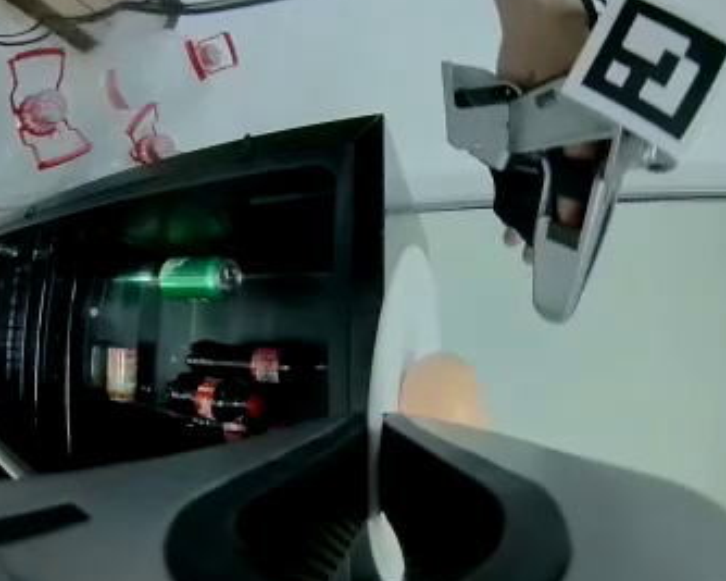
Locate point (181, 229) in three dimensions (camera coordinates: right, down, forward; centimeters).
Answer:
(-22.1, -6.9, 36.8)

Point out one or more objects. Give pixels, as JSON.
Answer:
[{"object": "egg", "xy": [442, 386]}]

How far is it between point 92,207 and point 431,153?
2.186 feet

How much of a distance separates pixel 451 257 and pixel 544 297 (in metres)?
0.676

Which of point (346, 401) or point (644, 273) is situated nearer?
point (346, 401)

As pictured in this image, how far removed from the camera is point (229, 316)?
0.580 metres

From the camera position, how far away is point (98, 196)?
0.287 metres

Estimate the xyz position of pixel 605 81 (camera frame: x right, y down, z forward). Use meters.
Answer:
(0.106, -0.088, 0.104)

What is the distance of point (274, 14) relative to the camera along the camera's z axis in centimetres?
80.8

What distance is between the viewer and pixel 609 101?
0.106 meters

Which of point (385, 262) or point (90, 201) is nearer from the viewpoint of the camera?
point (385, 262)

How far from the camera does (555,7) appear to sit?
4.68 inches

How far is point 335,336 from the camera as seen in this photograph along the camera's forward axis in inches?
8.07

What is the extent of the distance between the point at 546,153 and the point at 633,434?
3.128 ft

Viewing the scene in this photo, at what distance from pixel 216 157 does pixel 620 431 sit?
41.67 inches

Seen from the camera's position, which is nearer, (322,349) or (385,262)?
(385,262)

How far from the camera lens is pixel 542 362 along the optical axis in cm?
78.9

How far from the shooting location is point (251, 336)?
1.883ft
